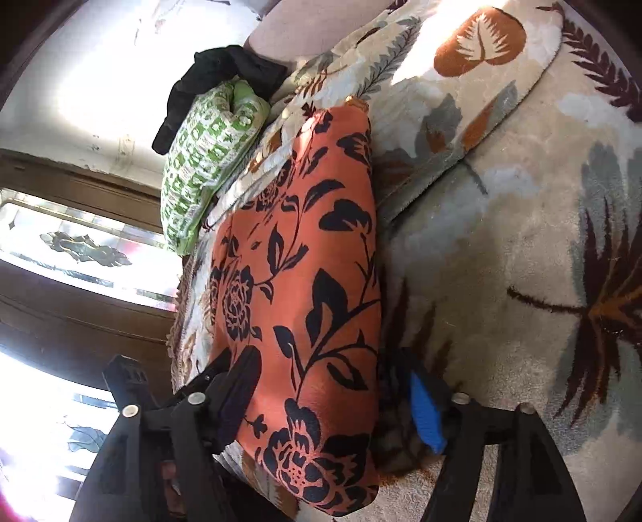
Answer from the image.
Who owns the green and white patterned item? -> The photo can't tell who owns it.
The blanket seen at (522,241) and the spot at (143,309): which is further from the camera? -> spot at (143,309)
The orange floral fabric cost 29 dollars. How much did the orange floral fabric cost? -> It cost 29 dollars.
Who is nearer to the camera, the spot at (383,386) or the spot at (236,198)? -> spot at (383,386)
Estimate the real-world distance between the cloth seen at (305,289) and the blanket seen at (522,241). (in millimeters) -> 119
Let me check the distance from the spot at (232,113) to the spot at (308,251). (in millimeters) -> 457
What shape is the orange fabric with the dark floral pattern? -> It is roughly a long rectangle.
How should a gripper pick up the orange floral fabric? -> Pinch a fold and lift gently.
